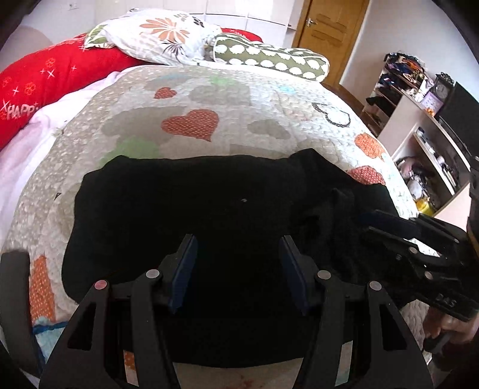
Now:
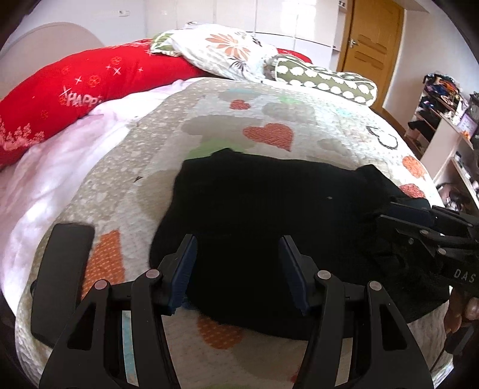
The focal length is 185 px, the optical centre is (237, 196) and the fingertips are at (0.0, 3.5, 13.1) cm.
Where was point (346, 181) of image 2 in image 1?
[269, 175]
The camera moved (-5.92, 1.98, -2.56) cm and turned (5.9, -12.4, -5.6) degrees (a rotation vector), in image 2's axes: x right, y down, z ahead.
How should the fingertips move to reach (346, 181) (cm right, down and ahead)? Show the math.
Match in image 1: (269, 175)
Lens distortion: too large to triangulate
Depth ~ 19.4 cm
Right of the camera ~ 13.1 cm
Down from the camera ~ -1.7 cm
Offset = (right, down, depth) - fingertips = (13.1, -1.7, 19.4) - (0.0, 3.5, 13.1) = (13.1, -5.2, 6.3) cm
Between the fingers? no
